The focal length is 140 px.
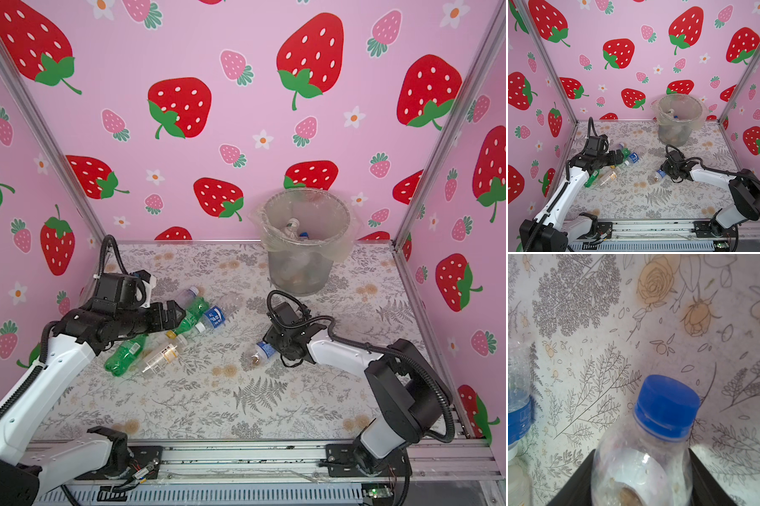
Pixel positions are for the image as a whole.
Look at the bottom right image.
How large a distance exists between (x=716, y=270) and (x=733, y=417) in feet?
0.279

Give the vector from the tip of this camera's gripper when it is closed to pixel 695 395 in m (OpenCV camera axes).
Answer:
(0.039, -0.038, 0.002)

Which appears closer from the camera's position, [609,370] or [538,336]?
[609,370]

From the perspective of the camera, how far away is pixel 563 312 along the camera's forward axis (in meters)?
0.152

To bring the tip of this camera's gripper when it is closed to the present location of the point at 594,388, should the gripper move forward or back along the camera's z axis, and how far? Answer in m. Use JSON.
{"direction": "forward", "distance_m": 0.053}

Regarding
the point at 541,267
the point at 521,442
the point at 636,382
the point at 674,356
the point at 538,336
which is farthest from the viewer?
the point at 521,442

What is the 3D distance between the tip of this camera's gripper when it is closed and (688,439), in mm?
39

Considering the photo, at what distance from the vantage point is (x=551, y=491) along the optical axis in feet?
0.795

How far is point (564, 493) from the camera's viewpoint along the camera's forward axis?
63 mm

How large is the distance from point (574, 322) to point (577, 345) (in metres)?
0.022

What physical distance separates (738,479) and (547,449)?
242mm

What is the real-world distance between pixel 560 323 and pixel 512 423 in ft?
0.438

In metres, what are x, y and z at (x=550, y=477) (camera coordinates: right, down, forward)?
(-0.132, 0.145, 0.236)

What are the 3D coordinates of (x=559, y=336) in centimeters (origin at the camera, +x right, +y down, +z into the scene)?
(-8.3, -4.6, 16.2)

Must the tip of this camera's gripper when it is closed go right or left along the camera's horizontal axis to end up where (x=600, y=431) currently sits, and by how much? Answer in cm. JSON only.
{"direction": "left", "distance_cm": 4.0}

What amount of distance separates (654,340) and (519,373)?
0.576 ft

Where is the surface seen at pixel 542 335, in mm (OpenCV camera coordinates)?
(-111, -51, 178)

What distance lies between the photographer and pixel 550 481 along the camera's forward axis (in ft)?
0.780

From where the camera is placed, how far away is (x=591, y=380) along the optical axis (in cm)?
14.8

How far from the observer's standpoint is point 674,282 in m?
0.092

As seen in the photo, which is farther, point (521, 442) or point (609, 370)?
point (521, 442)

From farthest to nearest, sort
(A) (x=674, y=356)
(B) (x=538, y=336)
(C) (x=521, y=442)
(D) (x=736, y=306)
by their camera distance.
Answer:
1. (C) (x=521, y=442)
2. (B) (x=538, y=336)
3. (A) (x=674, y=356)
4. (D) (x=736, y=306)

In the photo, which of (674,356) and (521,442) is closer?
(674,356)

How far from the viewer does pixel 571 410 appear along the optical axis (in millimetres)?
176

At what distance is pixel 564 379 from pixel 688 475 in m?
0.154

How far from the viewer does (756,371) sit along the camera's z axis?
7.8 centimetres

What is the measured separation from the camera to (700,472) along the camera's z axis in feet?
0.231
